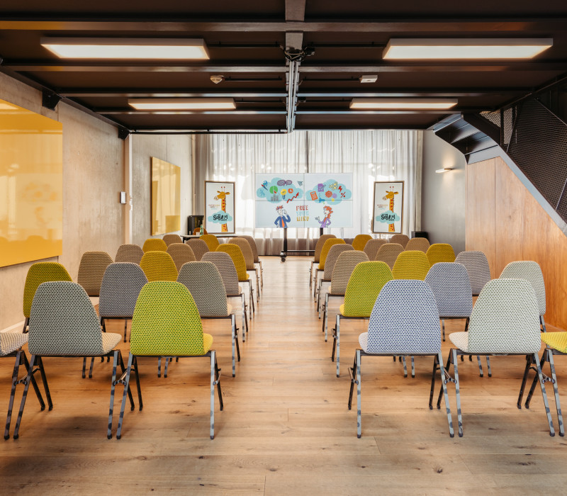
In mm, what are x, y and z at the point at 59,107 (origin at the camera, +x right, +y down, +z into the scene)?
(-3157, -1986, 6543)

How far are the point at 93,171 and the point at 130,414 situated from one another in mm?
5465

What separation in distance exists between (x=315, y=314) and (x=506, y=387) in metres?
3.09

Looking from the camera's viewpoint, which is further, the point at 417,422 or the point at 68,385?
the point at 68,385

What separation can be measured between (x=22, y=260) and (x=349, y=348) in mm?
3887

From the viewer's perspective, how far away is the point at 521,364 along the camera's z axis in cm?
433

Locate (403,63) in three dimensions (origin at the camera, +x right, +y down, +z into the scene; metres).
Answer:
(1.35, -2.08, 5.22)

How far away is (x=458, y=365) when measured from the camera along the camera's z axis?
4.27 metres

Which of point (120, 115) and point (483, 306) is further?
point (120, 115)

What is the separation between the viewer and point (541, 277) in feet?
13.5

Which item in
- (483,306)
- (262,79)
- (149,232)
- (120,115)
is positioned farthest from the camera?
(149,232)

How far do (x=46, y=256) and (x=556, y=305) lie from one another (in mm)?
6469

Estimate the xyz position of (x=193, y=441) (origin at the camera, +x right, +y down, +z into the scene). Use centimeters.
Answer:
(-54, 116, 279)

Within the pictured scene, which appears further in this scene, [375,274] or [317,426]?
[375,274]

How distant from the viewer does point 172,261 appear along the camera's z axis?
491cm

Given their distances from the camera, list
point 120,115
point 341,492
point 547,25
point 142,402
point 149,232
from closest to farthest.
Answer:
point 341,492, point 142,402, point 547,25, point 120,115, point 149,232

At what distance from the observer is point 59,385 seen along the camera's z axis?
3.76 metres

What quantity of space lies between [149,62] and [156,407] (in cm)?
369

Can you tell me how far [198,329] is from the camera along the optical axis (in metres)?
2.80

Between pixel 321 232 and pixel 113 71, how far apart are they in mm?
9485

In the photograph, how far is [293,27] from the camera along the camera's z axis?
13.3 ft

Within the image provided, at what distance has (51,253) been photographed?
6125 mm

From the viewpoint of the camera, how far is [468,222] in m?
8.97
